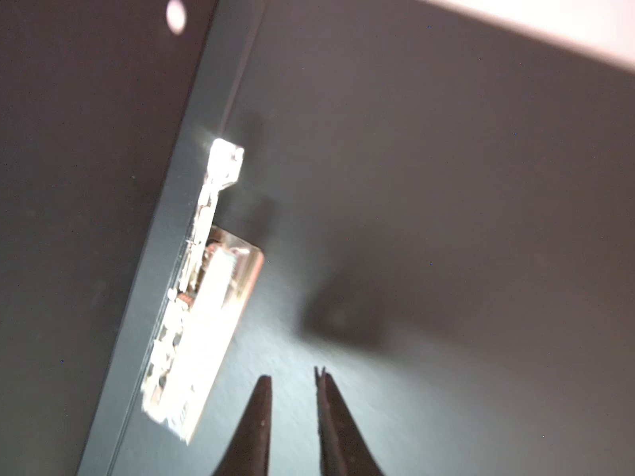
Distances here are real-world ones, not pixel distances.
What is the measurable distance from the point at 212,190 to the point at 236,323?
5.4 centimetres

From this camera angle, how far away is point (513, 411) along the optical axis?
0.106 m

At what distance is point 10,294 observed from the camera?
0.253ft

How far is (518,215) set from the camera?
9.8 cm

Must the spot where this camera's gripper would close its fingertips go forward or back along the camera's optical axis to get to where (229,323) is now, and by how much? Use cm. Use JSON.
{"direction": "forward", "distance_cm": 1.9}

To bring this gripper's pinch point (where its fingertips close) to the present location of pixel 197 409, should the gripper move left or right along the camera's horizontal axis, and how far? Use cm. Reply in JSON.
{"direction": "left", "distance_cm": 4.6}

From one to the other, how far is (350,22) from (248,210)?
0.241ft

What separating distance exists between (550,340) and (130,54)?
167 millimetres

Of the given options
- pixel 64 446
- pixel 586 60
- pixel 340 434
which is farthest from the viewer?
pixel 64 446

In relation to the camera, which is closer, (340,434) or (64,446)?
(340,434)

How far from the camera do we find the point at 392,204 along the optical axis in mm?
100

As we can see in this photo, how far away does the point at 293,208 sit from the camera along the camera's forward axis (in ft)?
0.339

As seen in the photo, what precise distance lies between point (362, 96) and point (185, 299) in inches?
4.12

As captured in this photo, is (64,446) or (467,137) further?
(64,446)

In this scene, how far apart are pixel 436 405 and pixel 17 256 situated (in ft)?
0.506

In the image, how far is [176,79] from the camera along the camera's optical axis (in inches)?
3.76

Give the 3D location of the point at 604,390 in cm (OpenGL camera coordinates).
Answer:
(9.7, -4.9, -10.2)

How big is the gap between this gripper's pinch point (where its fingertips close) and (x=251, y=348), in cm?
2.8

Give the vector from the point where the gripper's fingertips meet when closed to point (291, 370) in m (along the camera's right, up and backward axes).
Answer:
(-0.001, -0.003, -0.019)

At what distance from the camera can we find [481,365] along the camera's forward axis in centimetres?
10.5

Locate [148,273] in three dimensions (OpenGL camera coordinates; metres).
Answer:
(-0.078, -0.015, -0.115)

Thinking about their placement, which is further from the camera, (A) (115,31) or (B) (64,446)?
(B) (64,446)

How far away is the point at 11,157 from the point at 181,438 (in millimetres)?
130

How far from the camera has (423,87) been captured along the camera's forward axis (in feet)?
0.313

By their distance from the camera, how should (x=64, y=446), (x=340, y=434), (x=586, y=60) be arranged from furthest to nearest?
1. (x=64, y=446)
2. (x=586, y=60)
3. (x=340, y=434)

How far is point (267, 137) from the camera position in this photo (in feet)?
0.328

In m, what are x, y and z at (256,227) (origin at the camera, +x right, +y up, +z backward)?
(-0.025, 0.004, -0.106)
